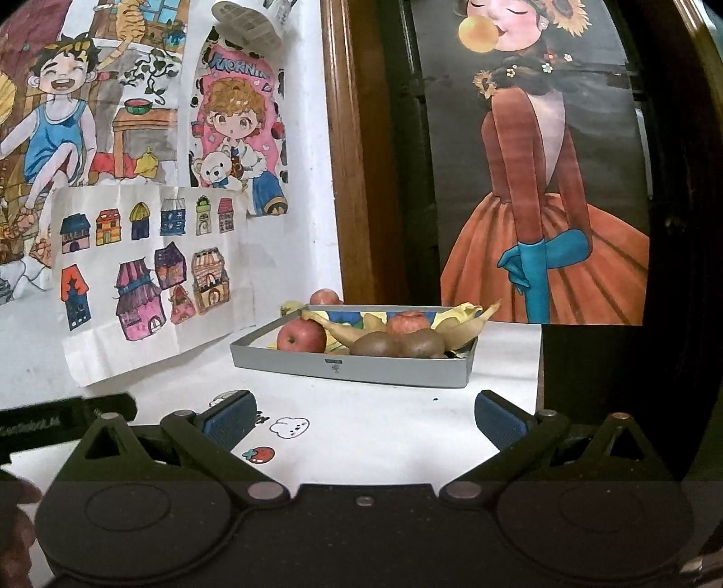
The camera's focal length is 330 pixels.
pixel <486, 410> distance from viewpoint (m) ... 0.117
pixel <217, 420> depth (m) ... 0.097
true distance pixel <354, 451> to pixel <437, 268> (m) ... 0.699
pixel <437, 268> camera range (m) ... 0.911
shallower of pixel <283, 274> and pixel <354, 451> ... pixel <354, 451>
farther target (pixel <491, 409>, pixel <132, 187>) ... pixel <132, 187>
